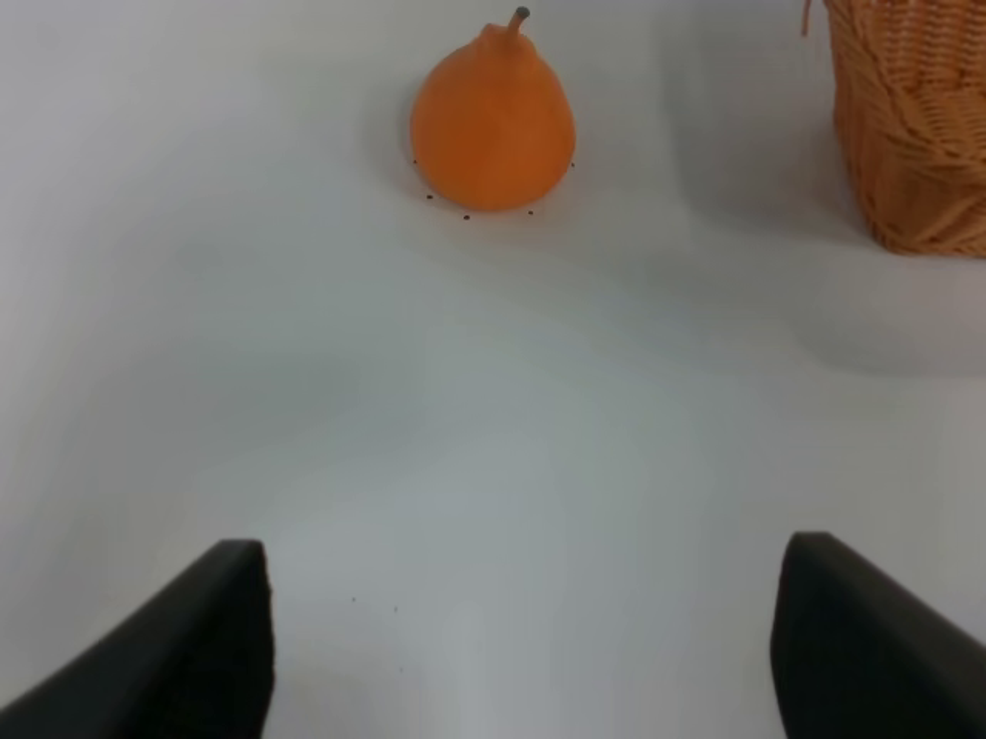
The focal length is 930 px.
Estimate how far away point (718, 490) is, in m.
0.41
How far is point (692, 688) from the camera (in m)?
0.36
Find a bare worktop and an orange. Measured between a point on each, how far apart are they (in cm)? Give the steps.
Bare worktop: at (509, 417), depth ≈ 42.4 cm
Orange: at (493, 130), depth ≈ 44.5 cm
Difference in the image plane ≈ 13.6 cm
Depth difference = 44.5 - 42.4 = 2.1 cm
Total distance = sqrt(difference in the image plane^2 + depth difference^2) = sqrt(13.6^2 + 2.1^2) = 13.8 cm
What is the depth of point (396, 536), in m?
0.39
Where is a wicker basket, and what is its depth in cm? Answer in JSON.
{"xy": [909, 139], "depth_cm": 36.9}
